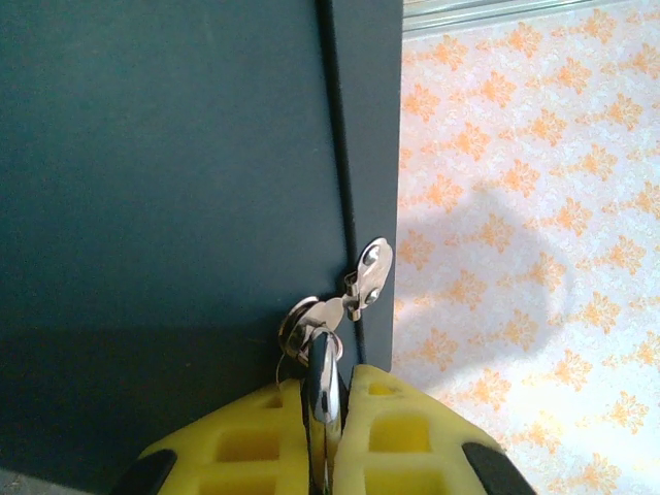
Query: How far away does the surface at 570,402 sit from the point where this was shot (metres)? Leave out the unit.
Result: 0.561
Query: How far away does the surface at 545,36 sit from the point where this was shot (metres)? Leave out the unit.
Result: 0.628
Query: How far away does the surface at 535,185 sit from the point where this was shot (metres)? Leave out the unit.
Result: 0.599
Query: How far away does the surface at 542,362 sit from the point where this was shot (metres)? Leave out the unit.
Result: 0.567
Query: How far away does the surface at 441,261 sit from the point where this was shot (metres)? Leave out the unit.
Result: 0.580
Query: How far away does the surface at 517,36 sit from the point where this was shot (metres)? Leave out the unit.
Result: 0.626
